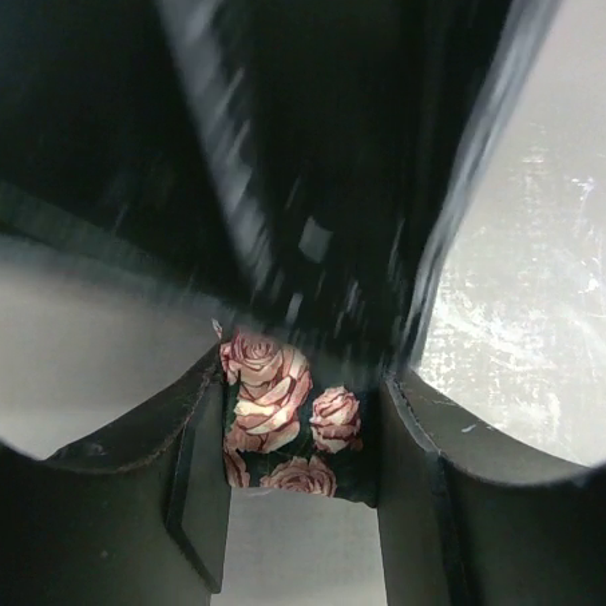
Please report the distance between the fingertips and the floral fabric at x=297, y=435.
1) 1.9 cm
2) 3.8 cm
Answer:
2
